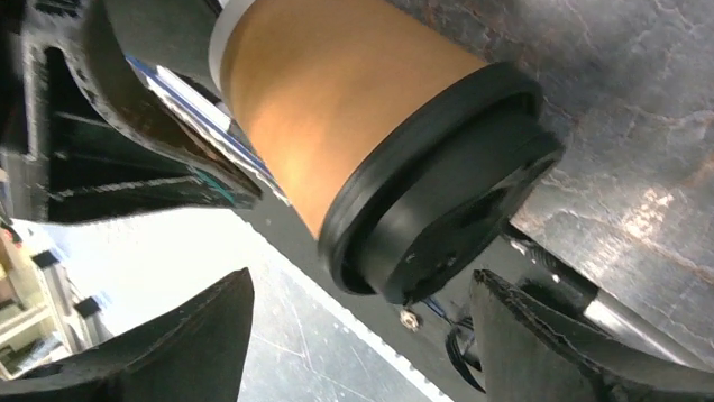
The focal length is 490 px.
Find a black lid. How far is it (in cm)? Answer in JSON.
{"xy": [442, 195], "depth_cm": 10.7}
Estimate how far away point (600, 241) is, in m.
0.178
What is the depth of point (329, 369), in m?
0.343
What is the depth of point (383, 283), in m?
0.119
